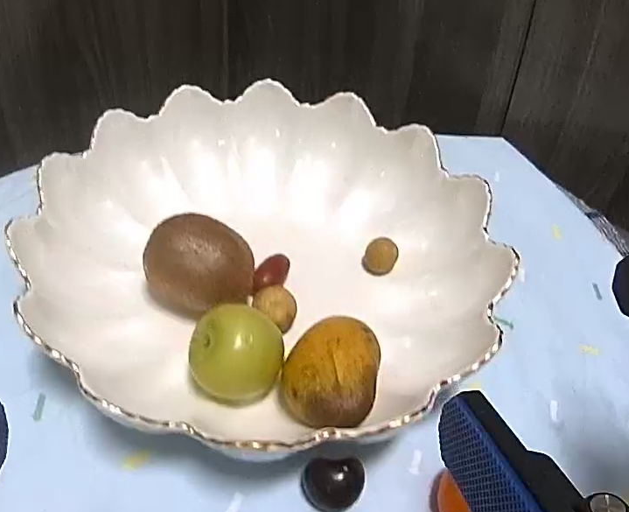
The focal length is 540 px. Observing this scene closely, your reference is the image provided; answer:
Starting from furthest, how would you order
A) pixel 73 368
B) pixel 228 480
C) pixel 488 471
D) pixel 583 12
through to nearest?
pixel 583 12 → pixel 228 480 → pixel 73 368 → pixel 488 471

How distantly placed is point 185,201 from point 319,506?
228 mm

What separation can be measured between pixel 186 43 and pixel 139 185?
35.0 centimetres

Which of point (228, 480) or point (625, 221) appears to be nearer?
point (228, 480)

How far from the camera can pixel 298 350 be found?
0.263 meters

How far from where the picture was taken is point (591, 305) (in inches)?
14.11

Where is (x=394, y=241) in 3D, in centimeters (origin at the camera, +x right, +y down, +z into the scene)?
(5.2, -0.9, 34.7)

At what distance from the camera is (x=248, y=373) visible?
0.826ft

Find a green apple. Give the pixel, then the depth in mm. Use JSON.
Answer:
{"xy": [236, 354], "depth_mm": 250}

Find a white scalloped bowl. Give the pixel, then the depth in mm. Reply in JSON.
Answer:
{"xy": [143, 209], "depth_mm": 351}

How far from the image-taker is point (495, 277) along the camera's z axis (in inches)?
11.49

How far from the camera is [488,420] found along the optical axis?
100 millimetres

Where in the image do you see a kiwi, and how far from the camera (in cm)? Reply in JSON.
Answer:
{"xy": [197, 262], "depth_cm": 28.3}

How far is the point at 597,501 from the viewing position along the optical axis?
2.93 inches

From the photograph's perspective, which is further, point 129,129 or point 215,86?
point 215,86

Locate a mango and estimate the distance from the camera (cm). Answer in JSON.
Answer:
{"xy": [331, 371], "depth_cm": 24.4}

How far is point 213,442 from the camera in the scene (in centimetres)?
19.8

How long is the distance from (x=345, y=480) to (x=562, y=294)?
0.223 metres

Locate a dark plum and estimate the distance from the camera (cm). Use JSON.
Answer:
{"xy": [332, 485], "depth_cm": 23.5}

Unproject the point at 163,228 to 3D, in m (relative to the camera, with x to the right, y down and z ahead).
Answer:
(-0.083, -0.015, 0.289)

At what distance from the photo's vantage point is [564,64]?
0.454 m

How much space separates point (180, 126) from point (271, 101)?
7.1 cm
